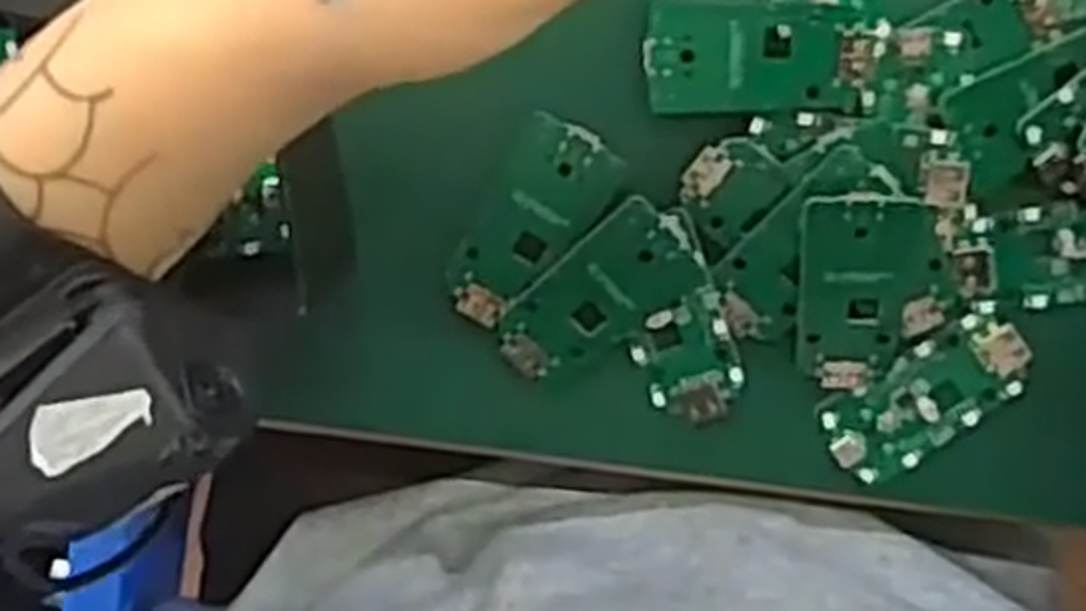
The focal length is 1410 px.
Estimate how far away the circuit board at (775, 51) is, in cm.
40.1
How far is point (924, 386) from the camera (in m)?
0.425
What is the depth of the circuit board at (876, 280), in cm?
41.1
